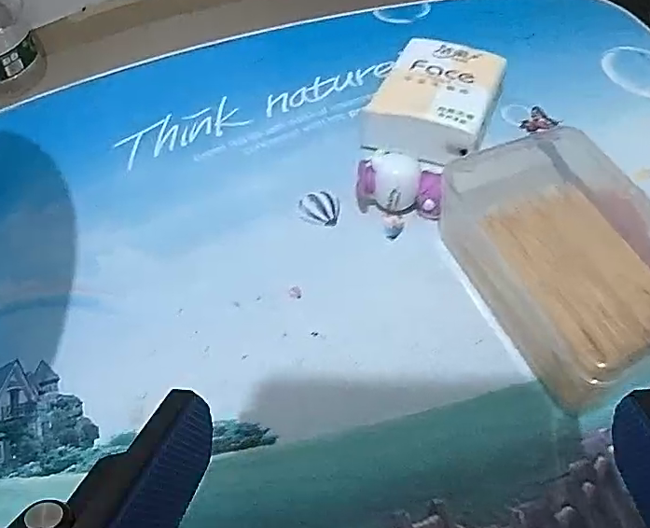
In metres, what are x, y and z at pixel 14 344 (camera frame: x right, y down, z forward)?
(-0.120, 0.031, 0.195)

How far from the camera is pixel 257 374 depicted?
179 mm

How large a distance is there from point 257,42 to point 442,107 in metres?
0.136

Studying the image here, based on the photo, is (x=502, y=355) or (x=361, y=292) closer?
(x=502, y=355)

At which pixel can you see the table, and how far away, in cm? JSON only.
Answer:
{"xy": [319, 354], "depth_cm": 18.1}

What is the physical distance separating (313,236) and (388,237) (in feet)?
0.090

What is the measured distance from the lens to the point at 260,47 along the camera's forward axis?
29.9cm

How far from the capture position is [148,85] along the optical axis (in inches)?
11.34

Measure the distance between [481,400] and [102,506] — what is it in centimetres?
12.0

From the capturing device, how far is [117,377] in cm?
18.3

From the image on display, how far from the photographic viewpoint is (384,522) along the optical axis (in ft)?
0.480

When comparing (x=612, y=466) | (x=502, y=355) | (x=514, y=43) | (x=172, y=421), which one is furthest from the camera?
(x=514, y=43)

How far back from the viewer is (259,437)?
0.166 m

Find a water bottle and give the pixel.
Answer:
(2, 42)

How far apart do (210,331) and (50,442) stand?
0.068m

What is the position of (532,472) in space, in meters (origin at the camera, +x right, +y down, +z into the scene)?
(0.058, 0.061, 0.149)

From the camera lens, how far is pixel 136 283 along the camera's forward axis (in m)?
0.207

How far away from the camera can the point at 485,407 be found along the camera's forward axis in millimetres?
163

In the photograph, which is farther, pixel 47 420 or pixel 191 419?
pixel 47 420
